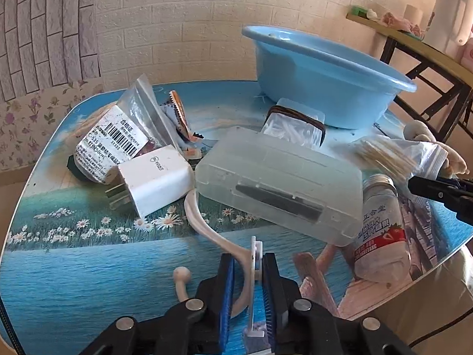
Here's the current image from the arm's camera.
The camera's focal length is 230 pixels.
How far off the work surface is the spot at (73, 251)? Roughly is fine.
about 0 cm
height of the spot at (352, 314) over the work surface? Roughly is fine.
about 0 cm
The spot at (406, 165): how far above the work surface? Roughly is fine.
about 2 cm
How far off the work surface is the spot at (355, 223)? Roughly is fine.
about 3 cm
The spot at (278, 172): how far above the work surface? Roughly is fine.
about 3 cm
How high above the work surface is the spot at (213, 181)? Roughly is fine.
about 2 cm
